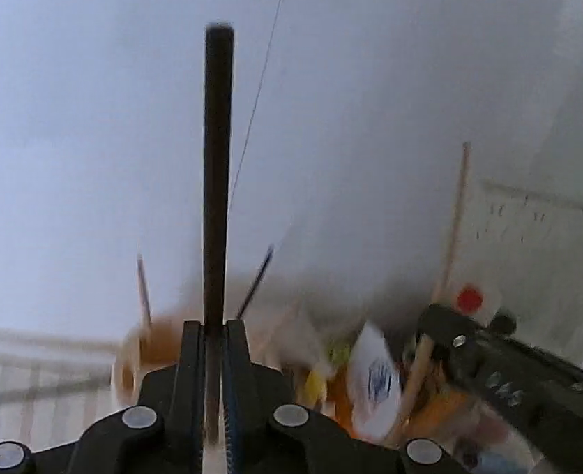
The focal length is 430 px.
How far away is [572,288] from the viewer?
0.532 meters

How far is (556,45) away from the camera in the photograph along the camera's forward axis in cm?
32.6

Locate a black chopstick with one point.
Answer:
(217, 165)

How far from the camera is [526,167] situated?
0.404m

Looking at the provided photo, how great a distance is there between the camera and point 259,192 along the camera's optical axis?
354 millimetres

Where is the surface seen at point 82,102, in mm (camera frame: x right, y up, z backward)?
(-147, 97, -268)

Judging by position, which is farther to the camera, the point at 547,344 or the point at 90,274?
the point at 547,344

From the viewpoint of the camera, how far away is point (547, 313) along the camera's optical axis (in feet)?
1.834

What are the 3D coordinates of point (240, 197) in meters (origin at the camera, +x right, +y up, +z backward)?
(-0.042, 0.033, -0.355)

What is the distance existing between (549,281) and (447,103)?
36.1 centimetres

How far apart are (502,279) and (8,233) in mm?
563

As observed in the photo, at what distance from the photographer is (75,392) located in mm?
434

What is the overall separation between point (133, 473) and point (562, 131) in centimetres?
48.3

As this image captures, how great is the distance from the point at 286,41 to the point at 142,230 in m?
0.200

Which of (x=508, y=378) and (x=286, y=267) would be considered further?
(x=286, y=267)

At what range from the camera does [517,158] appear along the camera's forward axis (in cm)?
39.5

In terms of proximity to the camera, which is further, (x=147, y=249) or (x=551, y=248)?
(x=551, y=248)

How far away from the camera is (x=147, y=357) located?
12.77 inches
